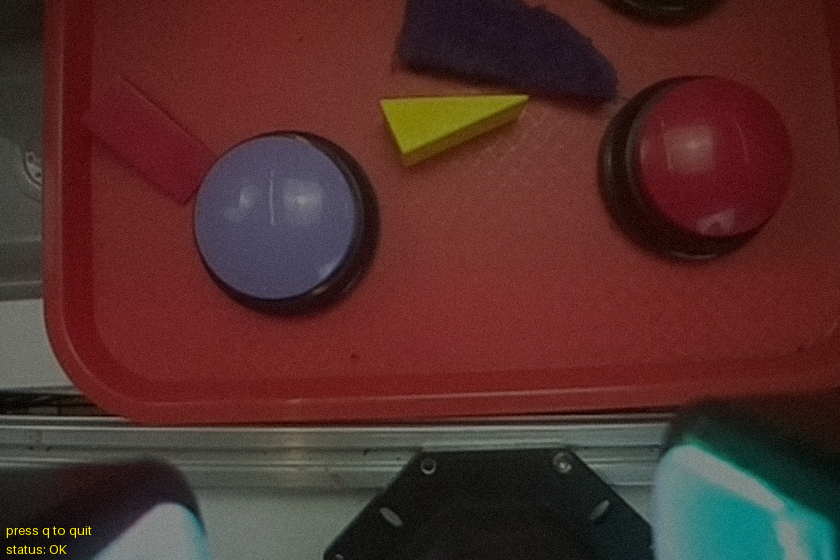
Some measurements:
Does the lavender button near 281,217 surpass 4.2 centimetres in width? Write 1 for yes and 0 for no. 1
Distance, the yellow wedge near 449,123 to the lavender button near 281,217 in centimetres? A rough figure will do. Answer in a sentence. The distance of the yellow wedge near 449,123 from the lavender button near 281,217 is about 8 centimetres.
